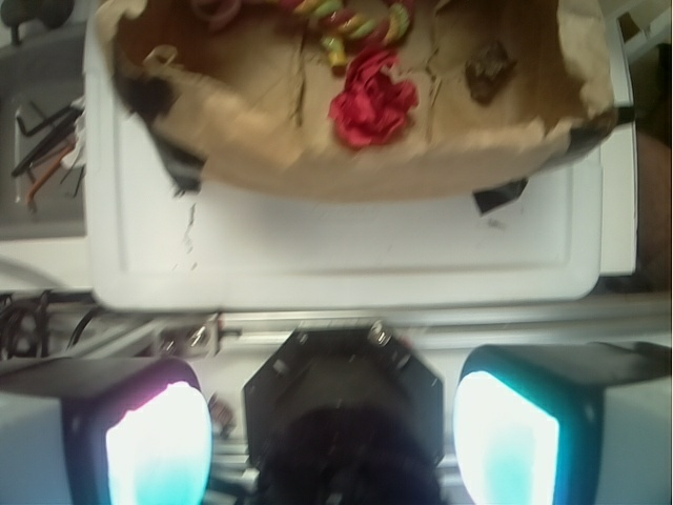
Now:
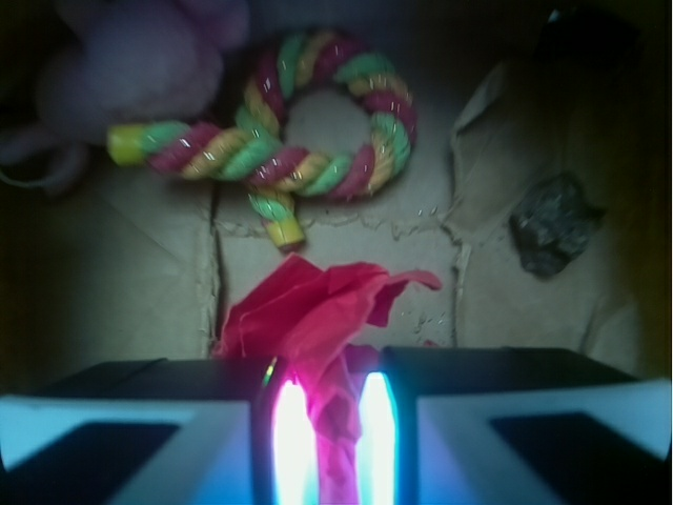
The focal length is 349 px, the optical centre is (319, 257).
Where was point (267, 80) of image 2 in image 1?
out of view
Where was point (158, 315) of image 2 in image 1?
[266, 99]
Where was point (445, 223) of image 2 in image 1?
[427, 65]
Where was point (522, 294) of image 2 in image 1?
[469, 112]
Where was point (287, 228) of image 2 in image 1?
[338, 56]
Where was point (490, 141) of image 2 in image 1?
[456, 22]
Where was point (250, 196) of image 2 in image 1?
[321, 38]
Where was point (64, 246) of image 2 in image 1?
[217, 59]
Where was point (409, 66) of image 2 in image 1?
out of view
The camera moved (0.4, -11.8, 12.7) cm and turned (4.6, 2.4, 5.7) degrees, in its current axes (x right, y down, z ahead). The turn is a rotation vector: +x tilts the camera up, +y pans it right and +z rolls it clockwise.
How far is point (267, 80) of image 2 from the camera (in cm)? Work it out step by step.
In image 1: out of view, so can't triangulate
Depth by eye: about 13.0 cm
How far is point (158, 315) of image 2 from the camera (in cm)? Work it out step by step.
In image 1: (266, 99)
Lens distortion: small
Corrected for the turn = (266, 99) rotated by (-4.6, -2.4, -5.7) degrees = (239, 137)
Parallax in y = 137 - 315 = -178 px
Pixels from centre = 137 - 257 = -120 px
Depth = (focal length * move down - pixels from centre * move ahead) / parallax = (349 * (-11.8) - (-120) * 12.7) / (-178) = (-4118.2 - (-1524)) / (-178) = -2594.2 / (-178) = 14.6 cm
